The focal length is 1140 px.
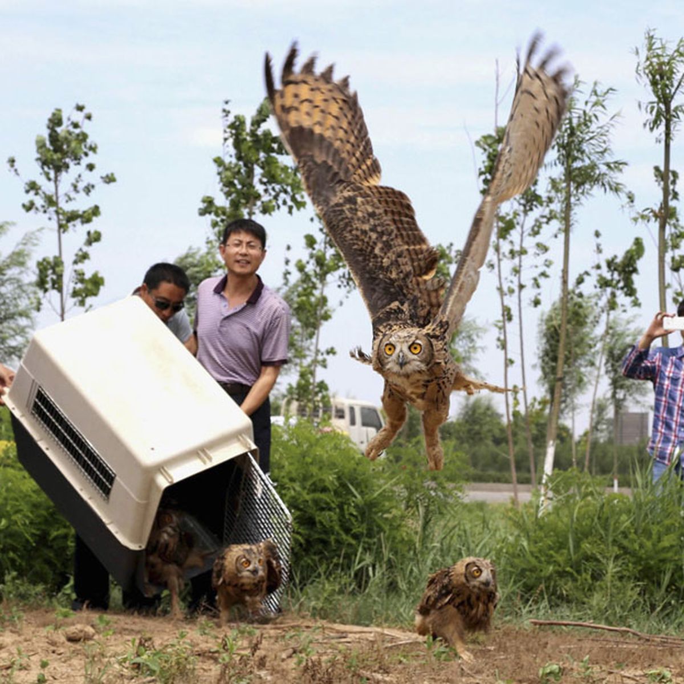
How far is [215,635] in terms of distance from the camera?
4566 mm

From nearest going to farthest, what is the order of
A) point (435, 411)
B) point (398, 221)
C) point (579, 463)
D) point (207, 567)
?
1. point (435, 411)
2. point (398, 221)
3. point (207, 567)
4. point (579, 463)

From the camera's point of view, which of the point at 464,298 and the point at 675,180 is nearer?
the point at 464,298

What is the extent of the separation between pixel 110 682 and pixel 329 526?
83.8 inches

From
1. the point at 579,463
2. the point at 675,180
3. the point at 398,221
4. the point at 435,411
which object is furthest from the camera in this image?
the point at 579,463

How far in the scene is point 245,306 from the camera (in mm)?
5344

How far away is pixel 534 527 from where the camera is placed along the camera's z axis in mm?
6133

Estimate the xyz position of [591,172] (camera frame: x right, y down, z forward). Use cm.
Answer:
(208, -141, 952)

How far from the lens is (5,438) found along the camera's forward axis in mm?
7852

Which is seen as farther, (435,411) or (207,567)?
(207,567)

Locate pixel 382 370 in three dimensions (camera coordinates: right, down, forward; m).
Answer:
(0.11, 0.08, 3.13)

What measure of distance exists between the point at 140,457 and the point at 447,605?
1314 millimetres

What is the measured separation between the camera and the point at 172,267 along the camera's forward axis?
211 inches

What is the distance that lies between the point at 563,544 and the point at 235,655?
2.34 metres

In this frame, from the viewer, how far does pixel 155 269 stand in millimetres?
5387

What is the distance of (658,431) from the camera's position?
592 centimetres

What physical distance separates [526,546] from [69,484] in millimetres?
2487

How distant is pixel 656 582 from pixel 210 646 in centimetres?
262

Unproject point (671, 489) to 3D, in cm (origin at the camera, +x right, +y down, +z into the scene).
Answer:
(175, 79, 606)

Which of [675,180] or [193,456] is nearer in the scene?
[193,456]

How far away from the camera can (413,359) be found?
3102 mm

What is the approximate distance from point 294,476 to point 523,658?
77.6 inches

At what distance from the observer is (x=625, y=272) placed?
11.7m
